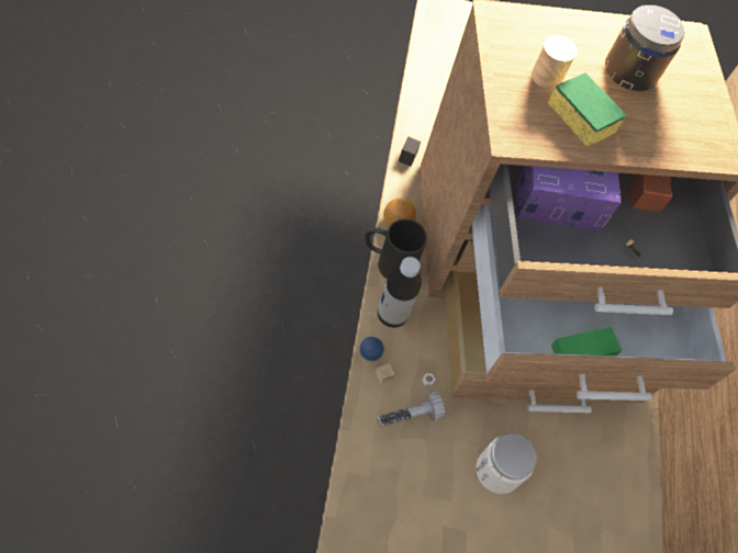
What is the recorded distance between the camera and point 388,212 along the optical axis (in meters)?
1.48

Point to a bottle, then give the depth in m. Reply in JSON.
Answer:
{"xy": [400, 293], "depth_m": 1.303}

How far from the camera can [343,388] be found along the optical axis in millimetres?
2344

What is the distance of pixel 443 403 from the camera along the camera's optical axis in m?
1.30

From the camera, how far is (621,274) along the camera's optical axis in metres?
1.04

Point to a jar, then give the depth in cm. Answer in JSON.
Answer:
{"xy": [506, 463], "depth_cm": 122.0}

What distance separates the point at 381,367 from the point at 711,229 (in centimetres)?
56.7

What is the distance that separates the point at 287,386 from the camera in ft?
7.62

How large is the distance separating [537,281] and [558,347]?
0.15 m

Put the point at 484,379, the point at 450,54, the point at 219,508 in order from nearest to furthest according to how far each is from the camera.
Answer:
the point at 484,379
the point at 450,54
the point at 219,508

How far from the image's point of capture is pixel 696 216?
1.22 metres

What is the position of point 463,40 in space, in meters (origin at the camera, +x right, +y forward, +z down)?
(0.154, 1.283, -0.385)

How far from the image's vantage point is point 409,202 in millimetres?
1483

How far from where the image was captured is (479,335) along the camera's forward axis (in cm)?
140.7

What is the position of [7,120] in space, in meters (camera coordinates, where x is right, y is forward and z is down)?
(-1.194, 2.637, -0.517)

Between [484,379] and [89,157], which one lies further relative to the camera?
[89,157]

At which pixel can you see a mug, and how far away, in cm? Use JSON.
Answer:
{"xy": [401, 238], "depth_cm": 145.2}

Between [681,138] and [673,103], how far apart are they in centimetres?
6.8

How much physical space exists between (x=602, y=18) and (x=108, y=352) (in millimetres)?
1659

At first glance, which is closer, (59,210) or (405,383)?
(405,383)
